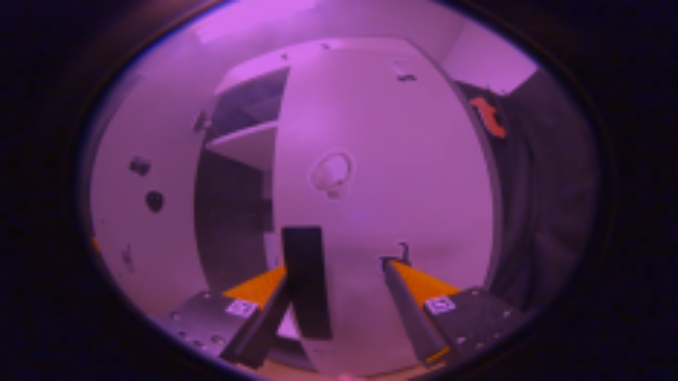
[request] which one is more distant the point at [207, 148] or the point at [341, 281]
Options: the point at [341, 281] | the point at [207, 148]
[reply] the point at [207, 148]
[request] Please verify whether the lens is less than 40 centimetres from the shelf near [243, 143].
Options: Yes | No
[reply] Yes
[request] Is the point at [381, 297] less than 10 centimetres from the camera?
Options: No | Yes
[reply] No
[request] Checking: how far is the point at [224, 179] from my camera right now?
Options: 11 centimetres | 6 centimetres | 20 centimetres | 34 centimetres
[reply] 34 centimetres
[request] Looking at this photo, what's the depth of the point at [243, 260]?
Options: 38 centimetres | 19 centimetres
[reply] 38 centimetres
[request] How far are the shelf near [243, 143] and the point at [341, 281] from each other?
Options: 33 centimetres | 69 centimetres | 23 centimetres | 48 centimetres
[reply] 33 centimetres
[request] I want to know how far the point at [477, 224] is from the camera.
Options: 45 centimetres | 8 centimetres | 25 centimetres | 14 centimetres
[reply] 14 centimetres
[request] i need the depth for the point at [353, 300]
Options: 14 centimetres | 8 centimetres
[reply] 14 centimetres
